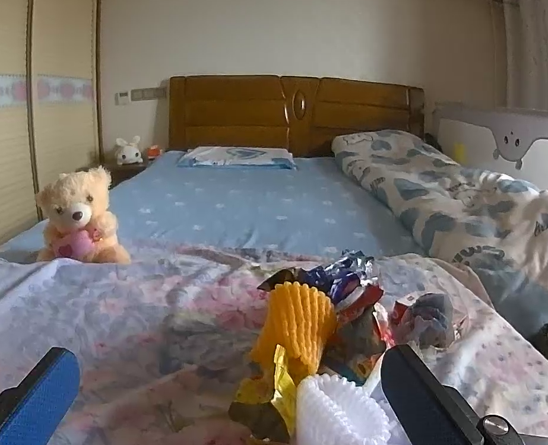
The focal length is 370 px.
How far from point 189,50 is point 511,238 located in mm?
2373

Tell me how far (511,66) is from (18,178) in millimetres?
3312

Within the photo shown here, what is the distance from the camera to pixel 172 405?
287 millimetres

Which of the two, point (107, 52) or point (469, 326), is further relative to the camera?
point (107, 52)

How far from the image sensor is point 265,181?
171.8cm

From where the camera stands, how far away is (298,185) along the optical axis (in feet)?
5.375

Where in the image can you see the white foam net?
[338, 438]

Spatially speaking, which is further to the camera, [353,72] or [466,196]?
[353,72]

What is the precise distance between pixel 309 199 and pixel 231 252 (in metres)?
0.659

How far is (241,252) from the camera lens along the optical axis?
811mm

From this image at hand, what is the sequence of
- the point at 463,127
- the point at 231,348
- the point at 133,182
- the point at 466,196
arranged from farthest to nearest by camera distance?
the point at 463,127 → the point at 133,182 → the point at 466,196 → the point at 231,348

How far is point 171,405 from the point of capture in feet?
0.940

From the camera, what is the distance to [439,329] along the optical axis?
1.141ft

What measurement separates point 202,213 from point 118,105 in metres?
1.790

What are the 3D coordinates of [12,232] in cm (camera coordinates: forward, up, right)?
(157.7, -3.5, -136.5)

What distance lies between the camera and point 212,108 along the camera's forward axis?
240.8 cm

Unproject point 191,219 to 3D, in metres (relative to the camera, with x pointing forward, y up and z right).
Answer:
(1.115, 0.011, -0.254)

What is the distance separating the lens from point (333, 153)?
96.74 inches
